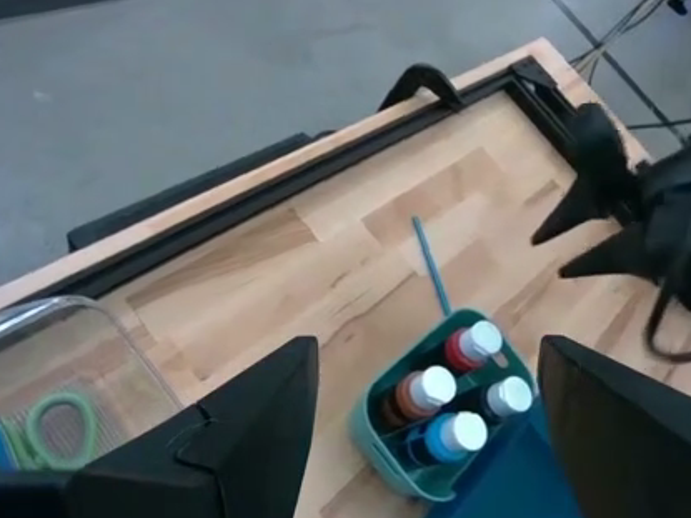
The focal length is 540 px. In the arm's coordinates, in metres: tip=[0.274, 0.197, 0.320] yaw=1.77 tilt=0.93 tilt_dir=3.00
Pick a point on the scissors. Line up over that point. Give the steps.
Scissors: at (20, 450)
Where the gripper would land: (206, 504)
Error right in the image ≈ -0.120 m
Error up in the image ≈ 0.025 m
Image right, in the arm's axes = (cos(yaw), sin(yaw)) = (cos(1.77), sin(1.77)) = (-0.198, 0.980)
Image up, in the arm's axes = (-sin(yaw), cos(yaw)) = (-0.980, -0.198)
Move = error right × image right + error up × image up = -0.120 × (-0.198, 0.980) + 0.025 × (-0.980, -0.198) = (-0.001, -0.123) m
New position = tip + move = (0.274, 0.197) + (-0.001, -0.123) = (0.273, 0.074) m
Distance to move = √((-0.001)² + (-0.123)²) = 0.123 m
Already lined up (within 0.02 m)? 0.123 ≥ 0.02, so no
